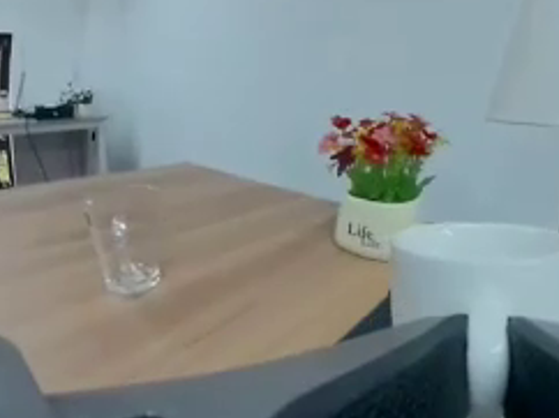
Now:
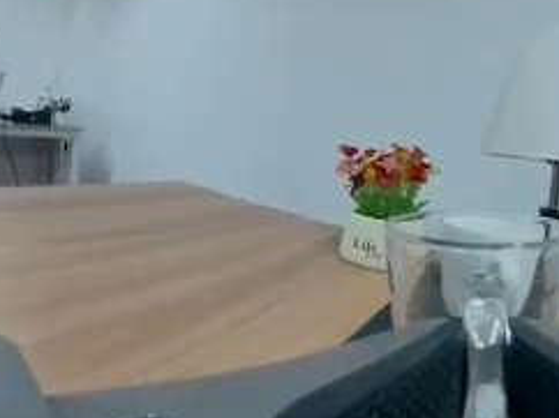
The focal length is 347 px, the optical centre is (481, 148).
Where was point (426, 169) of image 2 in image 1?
[430, 140]
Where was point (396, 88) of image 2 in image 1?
[407, 53]
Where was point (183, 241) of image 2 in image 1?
[171, 234]
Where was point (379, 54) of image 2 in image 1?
[388, 17]
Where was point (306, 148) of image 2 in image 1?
[319, 123]
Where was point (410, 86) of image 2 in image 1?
[422, 50]
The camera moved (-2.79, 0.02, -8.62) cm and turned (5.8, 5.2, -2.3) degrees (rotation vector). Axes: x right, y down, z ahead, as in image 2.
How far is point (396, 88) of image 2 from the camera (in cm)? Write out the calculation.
Match in image 1: (407, 53)
Lens distortion: small
Without the rotation = (407, 53) rotated by (-5.8, -5.2, 2.3) degrees = (379, 85)
Shift in x = 379 - 396 = -17 px
Pixels from centre = 379 - 481 = -102 px
Depth = (focal length * move right - pixels from centre * move ahead) / shift = (347 * (-2.79) - (-102) * (-8.62)) / (-17) = (-968.13 - 879.24) / (-17) = -1847.37 / (-17) = 108.7 cm
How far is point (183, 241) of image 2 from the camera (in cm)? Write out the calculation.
Match in image 1: (171, 234)
Lens distortion: too large to triangulate
Depth: about 42.1 cm
